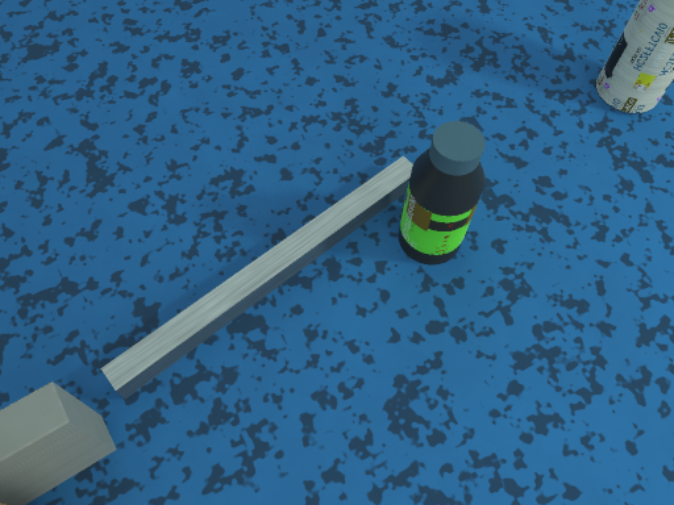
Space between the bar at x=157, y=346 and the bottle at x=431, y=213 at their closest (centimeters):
1.7
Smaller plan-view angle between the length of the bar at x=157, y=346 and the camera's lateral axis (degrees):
41
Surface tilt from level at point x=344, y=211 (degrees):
0
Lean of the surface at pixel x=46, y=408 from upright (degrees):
90
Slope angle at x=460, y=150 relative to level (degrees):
0
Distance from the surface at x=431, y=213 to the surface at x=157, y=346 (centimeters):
19.0
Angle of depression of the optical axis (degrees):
61
